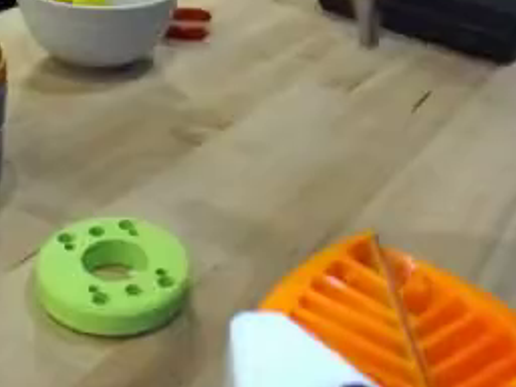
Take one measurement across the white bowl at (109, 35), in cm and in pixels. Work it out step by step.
True size ≈ 12.9 cm
Edges: (21, 10), (172, 10)
Size in the image = 172 - 21 = 151 px
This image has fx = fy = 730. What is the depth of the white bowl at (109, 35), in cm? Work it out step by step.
Depth = focal length × true size / size in the image = 730 × 12.9 / 151 = 62.4 cm
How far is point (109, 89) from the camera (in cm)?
64.3
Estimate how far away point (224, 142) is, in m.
0.582
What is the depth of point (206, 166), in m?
0.551
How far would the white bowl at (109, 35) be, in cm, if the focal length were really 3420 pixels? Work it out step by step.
Depth = focal length × true size / size in the image = 3420 × 12.9 / 151 = 292.2 cm
